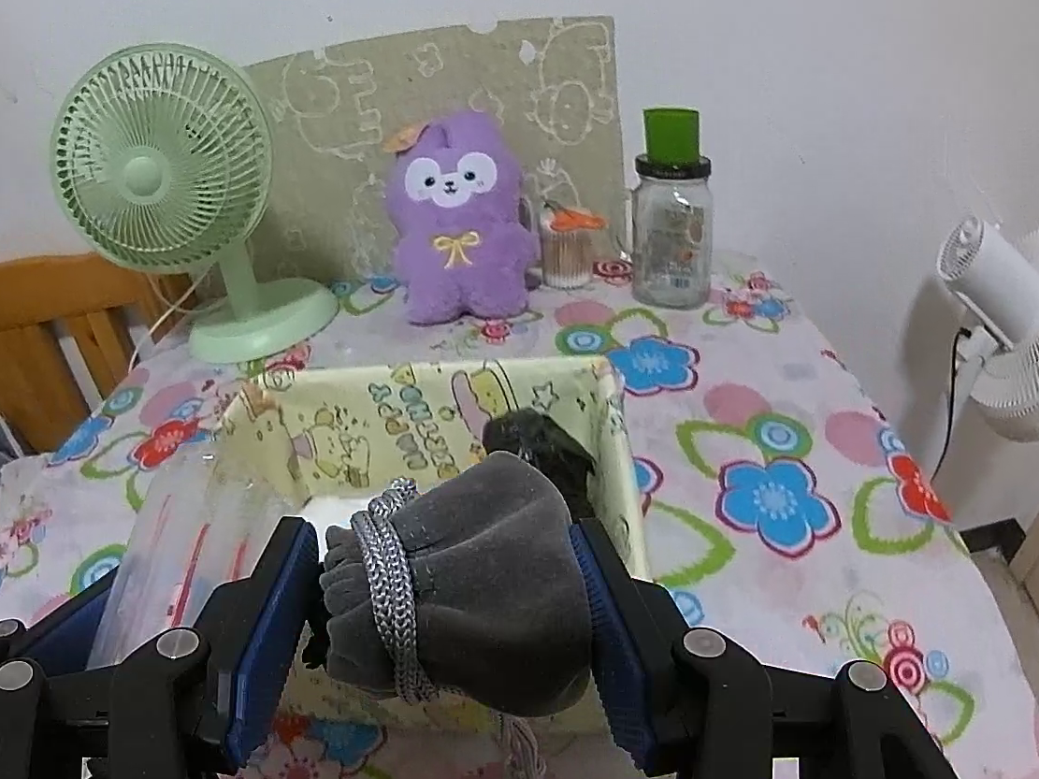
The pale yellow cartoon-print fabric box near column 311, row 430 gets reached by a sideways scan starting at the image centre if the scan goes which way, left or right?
left

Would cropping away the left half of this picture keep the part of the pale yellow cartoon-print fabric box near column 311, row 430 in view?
no

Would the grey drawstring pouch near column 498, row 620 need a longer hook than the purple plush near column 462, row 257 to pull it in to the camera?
no

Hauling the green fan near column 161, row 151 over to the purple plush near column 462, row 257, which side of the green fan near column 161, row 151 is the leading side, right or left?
right

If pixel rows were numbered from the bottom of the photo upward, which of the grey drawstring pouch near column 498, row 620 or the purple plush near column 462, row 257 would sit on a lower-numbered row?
the grey drawstring pouch

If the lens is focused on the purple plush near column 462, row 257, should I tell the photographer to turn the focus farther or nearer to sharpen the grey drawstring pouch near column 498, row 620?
nearer

